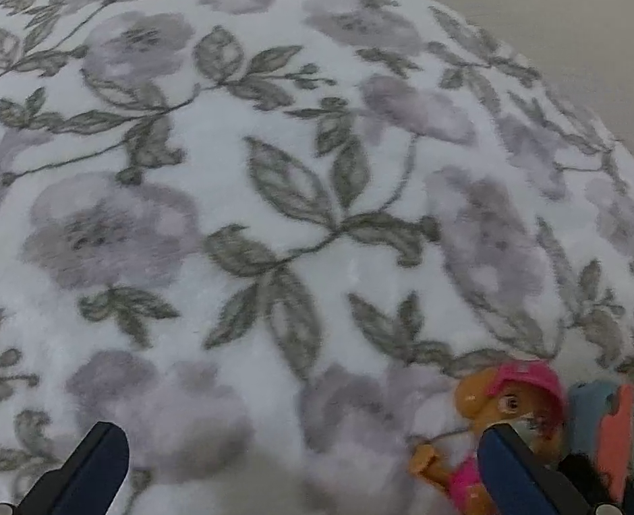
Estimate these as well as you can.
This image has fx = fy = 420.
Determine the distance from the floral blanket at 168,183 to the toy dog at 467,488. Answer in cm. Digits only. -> 16.3
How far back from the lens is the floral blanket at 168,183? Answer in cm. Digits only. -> 16.2
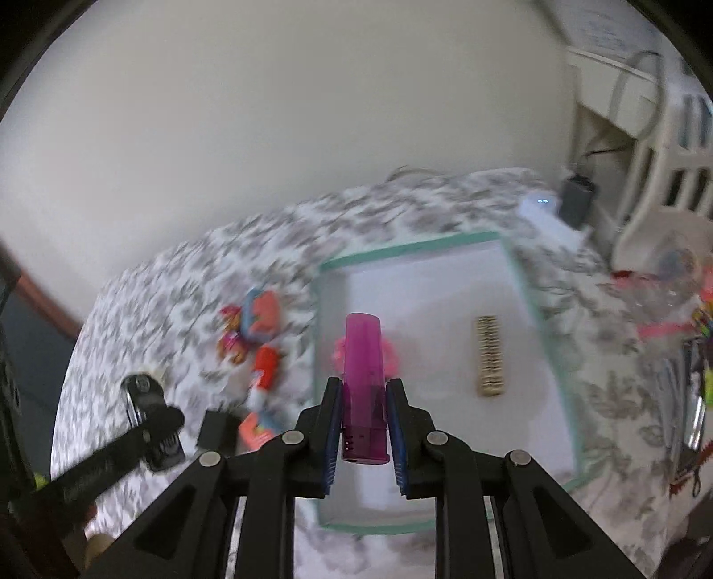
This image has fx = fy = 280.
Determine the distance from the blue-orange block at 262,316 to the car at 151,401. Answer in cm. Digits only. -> 19.3
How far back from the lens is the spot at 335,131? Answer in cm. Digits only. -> 43.5
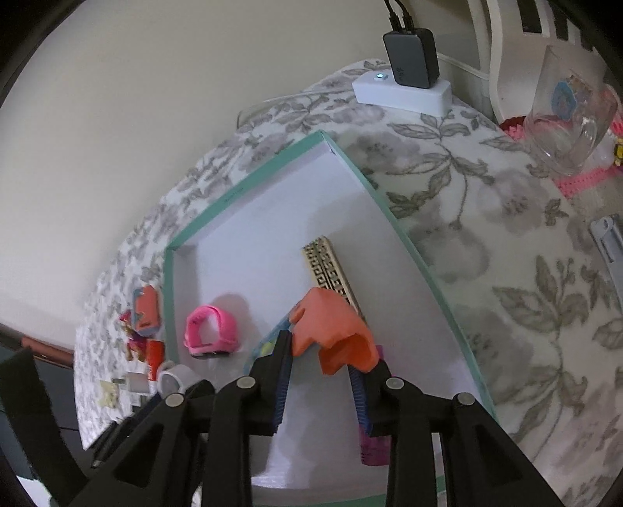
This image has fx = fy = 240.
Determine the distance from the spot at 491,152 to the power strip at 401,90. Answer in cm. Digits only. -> 11.6
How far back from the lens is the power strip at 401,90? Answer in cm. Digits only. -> 18.9
